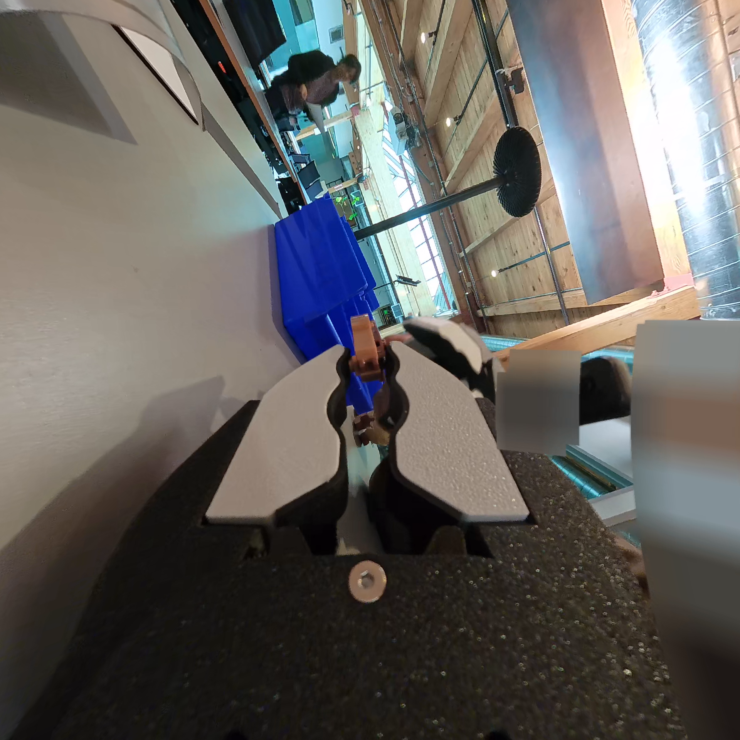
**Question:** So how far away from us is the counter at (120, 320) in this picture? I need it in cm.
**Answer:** 11.9 cm

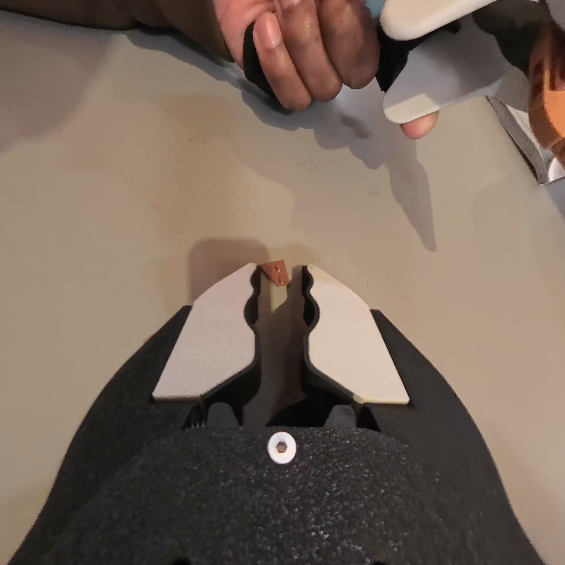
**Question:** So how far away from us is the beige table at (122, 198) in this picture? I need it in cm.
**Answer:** 14.5 cm

